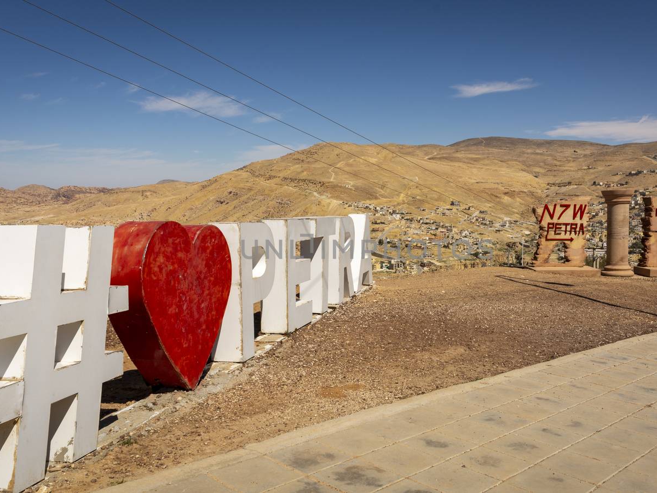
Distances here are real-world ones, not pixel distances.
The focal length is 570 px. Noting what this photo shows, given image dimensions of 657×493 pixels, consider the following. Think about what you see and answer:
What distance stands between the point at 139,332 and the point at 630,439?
5542mm

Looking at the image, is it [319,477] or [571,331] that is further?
[571,331]

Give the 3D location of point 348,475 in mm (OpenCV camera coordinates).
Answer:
(167, 1878, 4702)

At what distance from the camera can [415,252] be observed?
91.1 feet

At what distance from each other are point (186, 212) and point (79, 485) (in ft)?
169

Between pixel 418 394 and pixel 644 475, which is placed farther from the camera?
pixel 418 394

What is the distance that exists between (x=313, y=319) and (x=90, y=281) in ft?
22.9

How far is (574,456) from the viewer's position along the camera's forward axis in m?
5.07

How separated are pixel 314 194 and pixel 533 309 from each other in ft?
120

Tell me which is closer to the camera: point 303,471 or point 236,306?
point 303,471

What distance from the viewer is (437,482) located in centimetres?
455

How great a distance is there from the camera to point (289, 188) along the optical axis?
172 feet

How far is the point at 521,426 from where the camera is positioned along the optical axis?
578cm

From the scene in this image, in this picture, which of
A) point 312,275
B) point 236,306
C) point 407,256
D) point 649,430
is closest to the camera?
point 649,430

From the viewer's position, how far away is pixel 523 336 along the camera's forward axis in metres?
10.8

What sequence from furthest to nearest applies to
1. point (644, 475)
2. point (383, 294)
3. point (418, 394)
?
1. point (383, 294)
2. point (418, 394)
3. point (644, 475)

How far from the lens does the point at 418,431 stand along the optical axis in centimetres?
568

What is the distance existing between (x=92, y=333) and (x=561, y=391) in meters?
5.49

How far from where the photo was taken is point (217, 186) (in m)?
62.1

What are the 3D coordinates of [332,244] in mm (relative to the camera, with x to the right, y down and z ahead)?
(106, -45, 13709)

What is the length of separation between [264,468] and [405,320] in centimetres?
763

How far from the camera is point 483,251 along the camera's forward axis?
28862 mm

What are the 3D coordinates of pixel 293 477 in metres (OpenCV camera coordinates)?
(-0.28, 1.87, 4.66)
